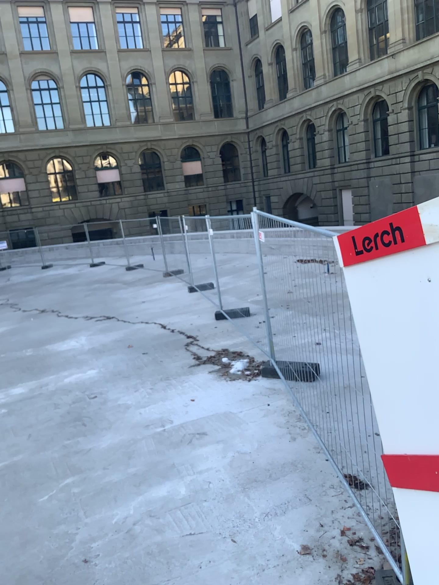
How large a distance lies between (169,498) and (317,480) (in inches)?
45.5

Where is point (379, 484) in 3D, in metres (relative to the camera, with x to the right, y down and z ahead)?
(1.20, 1.48, 3.65)

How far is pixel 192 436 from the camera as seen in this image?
458 centimetres

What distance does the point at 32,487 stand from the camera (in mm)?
4105

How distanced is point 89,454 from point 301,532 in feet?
6.98

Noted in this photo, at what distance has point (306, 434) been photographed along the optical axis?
4.45m

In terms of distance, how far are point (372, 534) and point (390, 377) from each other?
167 centimetres

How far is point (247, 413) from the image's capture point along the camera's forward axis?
489cm

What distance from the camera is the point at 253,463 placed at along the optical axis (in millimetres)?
4062

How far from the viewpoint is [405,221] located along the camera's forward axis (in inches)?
73.5

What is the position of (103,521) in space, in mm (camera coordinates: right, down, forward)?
(-845, 1718, 3574)

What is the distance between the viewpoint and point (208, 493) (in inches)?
147

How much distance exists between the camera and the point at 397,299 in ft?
6.49

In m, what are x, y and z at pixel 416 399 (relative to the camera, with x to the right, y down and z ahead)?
(0.80, 0.46, 1.98)

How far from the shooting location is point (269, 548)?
316cm
